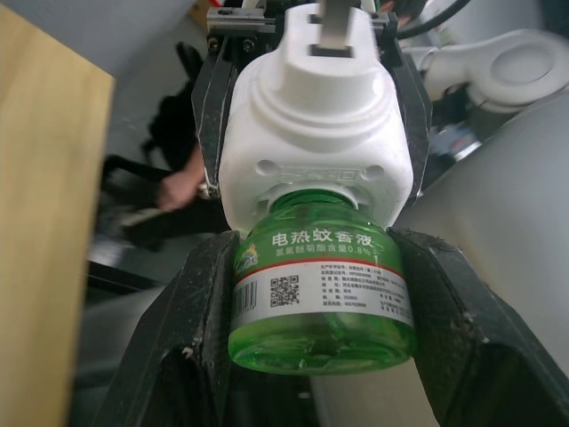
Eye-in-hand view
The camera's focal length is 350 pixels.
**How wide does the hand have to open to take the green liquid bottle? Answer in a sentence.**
I'd estimate 3.4 cm.

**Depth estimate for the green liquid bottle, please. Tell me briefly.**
Looks like 6.6 cm.

